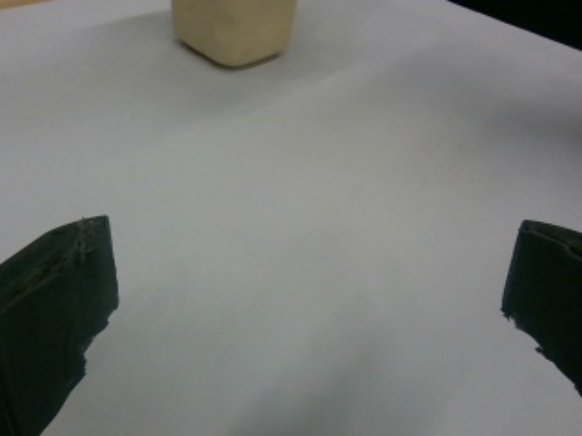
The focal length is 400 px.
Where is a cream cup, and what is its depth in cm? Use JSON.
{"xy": [233, 31], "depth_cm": 29.1}
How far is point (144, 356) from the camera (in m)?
0.156
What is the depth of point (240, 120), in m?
0.274
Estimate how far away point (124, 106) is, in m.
0.267
